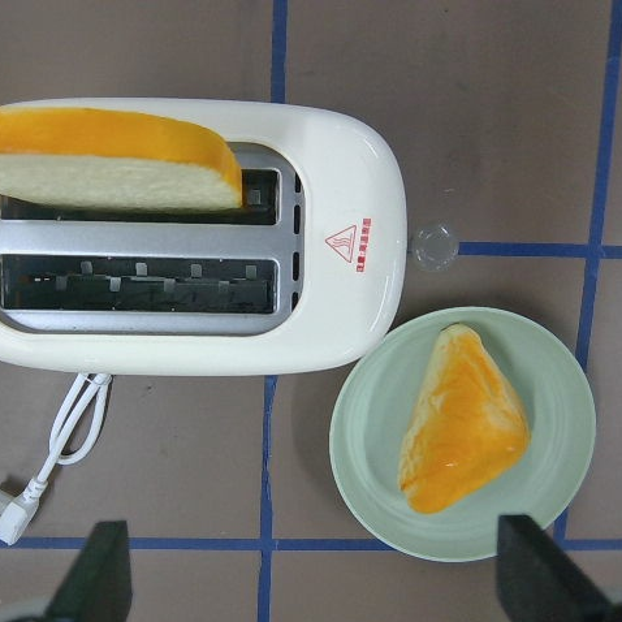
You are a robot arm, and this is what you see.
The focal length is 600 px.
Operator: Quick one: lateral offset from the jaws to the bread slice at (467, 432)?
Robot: Close to 5.1 inches right.
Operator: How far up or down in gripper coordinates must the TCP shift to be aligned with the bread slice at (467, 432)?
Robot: You'd move 2.0 inches down.
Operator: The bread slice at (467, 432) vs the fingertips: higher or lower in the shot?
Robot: The bread slice at (467, 432) is higher in the shot.
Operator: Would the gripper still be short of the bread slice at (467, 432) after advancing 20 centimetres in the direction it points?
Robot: Yes.
